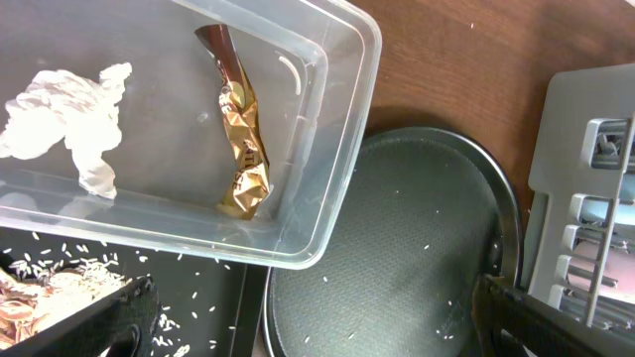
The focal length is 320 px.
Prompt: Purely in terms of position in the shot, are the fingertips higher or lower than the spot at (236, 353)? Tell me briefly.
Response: In the shot, the fingertips appear higher than the spot at (236, 353).

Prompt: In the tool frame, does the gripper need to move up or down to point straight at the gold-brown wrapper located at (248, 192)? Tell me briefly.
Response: Shift down.

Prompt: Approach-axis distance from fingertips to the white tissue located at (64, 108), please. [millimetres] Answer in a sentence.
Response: In the gripper's forward direction, the gap from the tips to the white tissue located at (64, 108) measures 138 millimetres.

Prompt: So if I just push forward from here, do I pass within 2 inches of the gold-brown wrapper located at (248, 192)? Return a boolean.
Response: false

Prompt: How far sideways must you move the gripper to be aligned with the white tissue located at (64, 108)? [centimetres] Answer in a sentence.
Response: Seen from the wrist camera, the white tissue located at (64, 108) is offset from the fingertips by 16.6 centimetres to the left.

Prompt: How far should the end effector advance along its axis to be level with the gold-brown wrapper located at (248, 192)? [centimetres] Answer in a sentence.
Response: The axial distance from the jaws to the gold-brown wrapper located at (248, 192) is 17.3 centimetres.

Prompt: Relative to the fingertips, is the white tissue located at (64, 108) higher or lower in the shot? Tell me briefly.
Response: In the shot, the white tissue located at (64, 108) appears higher than the fingertips.

